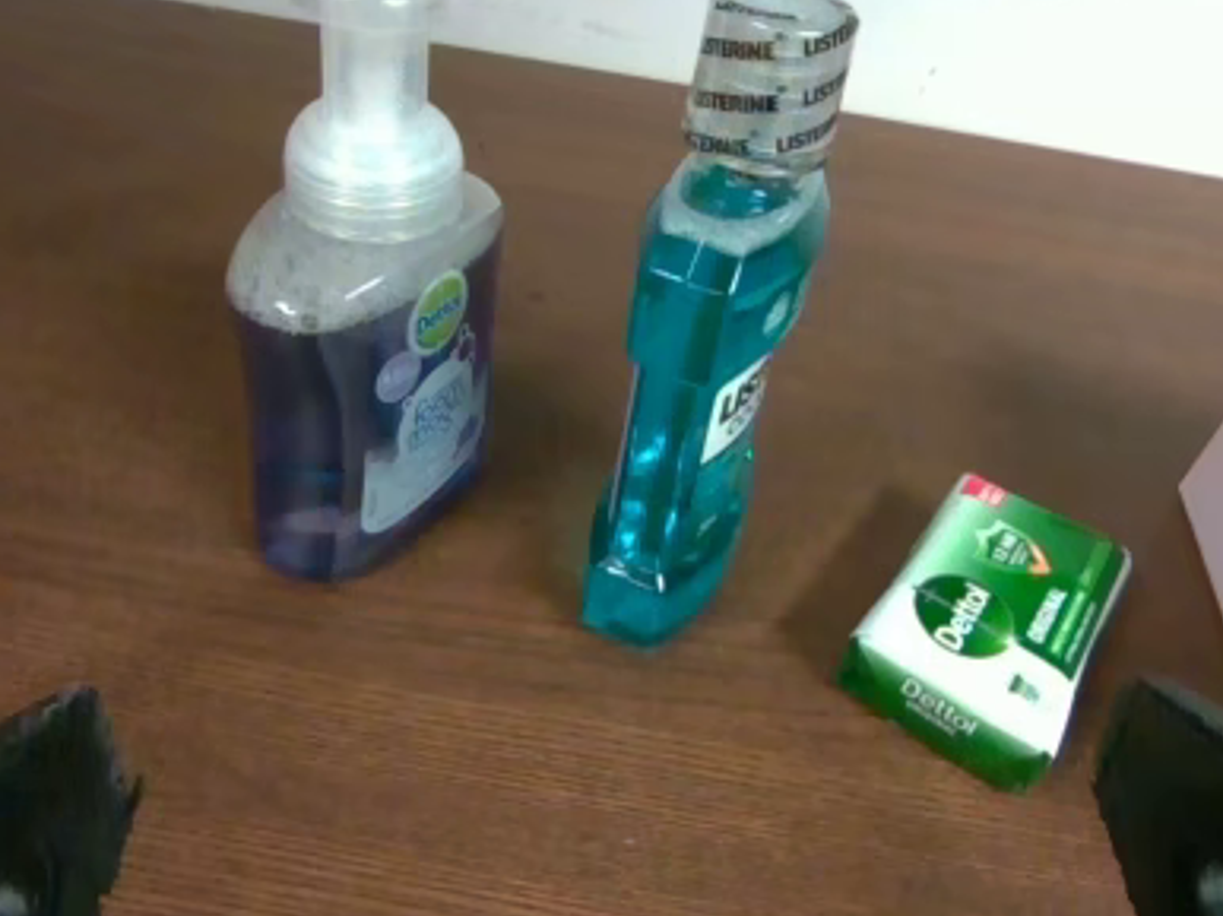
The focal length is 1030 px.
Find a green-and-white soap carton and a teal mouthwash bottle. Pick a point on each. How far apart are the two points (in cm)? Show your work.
Green-and-white soap carton: pixel (971, 648), depth ≈ 27.3 cm
Teal mouthwash bottle: pixel (736, 213), depth ≈ 21.4 cm
Gap in the image plane ≈ 12.6 cm
Depth gap = 27.3 - 21.4 = 5.9 cm
Total distance = √(gap in the image plane² + depth gap²) = √(12.6² + 5.9²) = 13.9 cm
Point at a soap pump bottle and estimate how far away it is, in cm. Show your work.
Location: (372, 245)
Edge pixels: (237, 241), (496, 260)
Apparent span = √((496 - 237)² + (260 - 241)²) = 260 px
True span ≈ 6.4 cm
Distance from the camera = focal length × true span / apparent span = 1030 × 6.4 / 260 = 25.4 cm
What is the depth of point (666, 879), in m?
0.242
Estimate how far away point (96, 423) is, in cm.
33.1
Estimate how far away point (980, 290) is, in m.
0.471
